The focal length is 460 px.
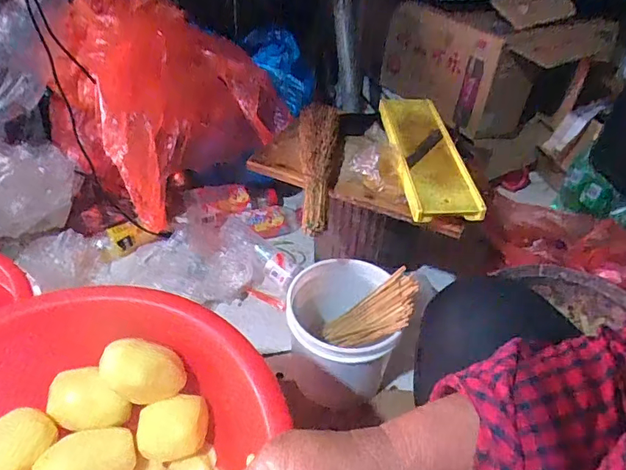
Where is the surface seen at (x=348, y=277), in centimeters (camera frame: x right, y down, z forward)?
(5.9, 7.1, 77.5)

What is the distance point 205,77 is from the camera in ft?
2.78

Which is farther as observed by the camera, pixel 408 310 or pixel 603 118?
pixel 603 118

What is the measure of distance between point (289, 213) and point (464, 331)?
1.472 ft

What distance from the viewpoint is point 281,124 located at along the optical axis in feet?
3.11

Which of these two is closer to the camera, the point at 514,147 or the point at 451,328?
the point at 451,328

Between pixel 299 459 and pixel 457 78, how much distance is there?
1072mm

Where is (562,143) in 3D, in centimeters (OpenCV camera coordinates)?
(57.4, -21.1, 106.7)

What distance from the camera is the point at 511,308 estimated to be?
33.30 inches

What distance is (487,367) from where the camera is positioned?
12.57 inches

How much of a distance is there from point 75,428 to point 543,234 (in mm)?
914

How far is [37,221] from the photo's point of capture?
2.935ft

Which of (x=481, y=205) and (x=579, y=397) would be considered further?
(x=481, y=205)

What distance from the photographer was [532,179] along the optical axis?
3.951 feet

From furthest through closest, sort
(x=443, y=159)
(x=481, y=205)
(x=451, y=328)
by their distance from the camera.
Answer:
1. (x=451, y=328)
2. (x=443, y=159)
3. (x=481, y=205)

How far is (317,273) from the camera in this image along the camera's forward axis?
774 mm

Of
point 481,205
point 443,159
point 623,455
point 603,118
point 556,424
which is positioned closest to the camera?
point 623,455

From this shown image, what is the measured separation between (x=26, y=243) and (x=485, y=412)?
2.967 feet

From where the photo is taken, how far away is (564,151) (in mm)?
1074

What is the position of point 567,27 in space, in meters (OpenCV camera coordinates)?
(0.565, -0.459, 1.030)

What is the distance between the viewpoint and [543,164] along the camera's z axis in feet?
3.90

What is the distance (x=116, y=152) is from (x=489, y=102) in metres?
0.83

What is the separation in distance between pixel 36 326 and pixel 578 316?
0.85 m
